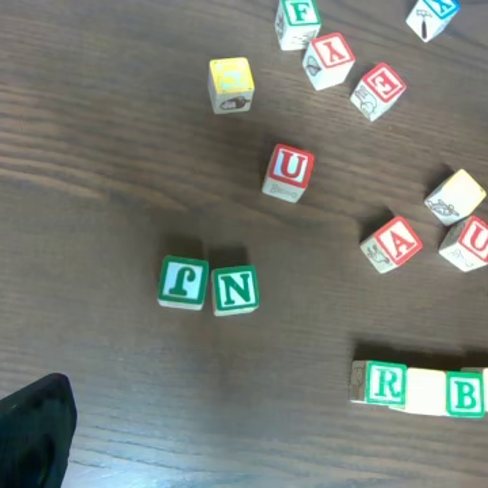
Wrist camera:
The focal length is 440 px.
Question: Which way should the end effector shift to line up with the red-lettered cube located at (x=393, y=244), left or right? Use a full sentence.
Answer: For alignment with the red-lettered cube located at (x=393, y=244), the direction of travel is right.

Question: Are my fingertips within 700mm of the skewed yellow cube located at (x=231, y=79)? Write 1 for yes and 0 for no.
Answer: 1

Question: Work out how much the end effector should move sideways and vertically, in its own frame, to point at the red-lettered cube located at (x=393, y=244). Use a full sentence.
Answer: To line the gripper up with the red-lettered cube located at (x=393, y=244) in its own frame, it should move 83mm to the right and 73mm down.

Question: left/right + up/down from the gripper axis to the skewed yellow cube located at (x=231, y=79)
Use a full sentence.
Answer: The sideways and vertical offset from the gripper's axis to the skewed yellow cube located at (x=231, y=79) is 40mm to the left and 37mm up.

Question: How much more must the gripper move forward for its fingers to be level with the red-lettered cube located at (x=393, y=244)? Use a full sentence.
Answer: The fingertips would draw even with the red-lettered cube located at (x=393, y=244) after a forward move of 227mm.

